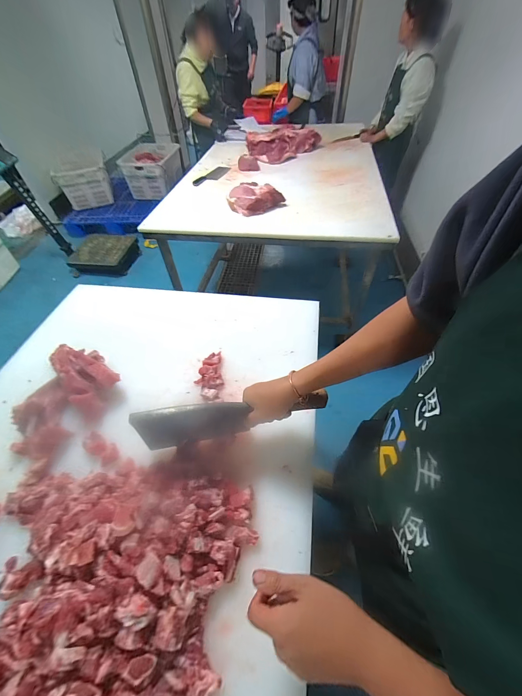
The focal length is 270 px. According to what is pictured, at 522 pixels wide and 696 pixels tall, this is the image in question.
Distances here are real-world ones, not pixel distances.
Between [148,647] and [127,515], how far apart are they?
156 millimetres

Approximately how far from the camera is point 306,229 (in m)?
1.21

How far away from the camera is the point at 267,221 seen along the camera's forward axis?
121.6 cm

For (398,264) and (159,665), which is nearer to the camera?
(159,665)

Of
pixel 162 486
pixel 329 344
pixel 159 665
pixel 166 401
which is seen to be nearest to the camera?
pixel 159 665

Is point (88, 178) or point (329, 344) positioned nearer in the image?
point (329, 344)

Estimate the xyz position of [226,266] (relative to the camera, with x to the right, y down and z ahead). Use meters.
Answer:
(-0.272, -0.647, 2.148)

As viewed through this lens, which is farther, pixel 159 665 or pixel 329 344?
pixel 329 344

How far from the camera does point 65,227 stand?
2.19 m

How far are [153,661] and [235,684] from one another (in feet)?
0.36

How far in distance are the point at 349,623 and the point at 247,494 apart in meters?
0.22

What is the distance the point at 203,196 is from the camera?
1363mm

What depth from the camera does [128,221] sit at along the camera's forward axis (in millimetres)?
2343

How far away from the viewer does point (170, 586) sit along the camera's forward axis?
0.38 m

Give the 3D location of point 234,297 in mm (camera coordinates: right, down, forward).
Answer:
(-80, -150, 804)

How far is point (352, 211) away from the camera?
1271 mm

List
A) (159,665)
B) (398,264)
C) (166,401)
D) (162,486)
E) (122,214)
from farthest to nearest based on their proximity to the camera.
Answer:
(122,214), (398,264), (166,401), (162,486), (159,665)

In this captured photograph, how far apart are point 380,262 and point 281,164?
0.96m

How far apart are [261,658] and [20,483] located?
1.567 feet

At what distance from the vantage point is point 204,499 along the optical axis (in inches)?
18.01

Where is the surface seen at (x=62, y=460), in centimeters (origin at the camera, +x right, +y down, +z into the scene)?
(-37.8, 21.4, 51.7)

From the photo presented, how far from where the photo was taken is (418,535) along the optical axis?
0.668ft

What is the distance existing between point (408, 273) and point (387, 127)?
3.052ft
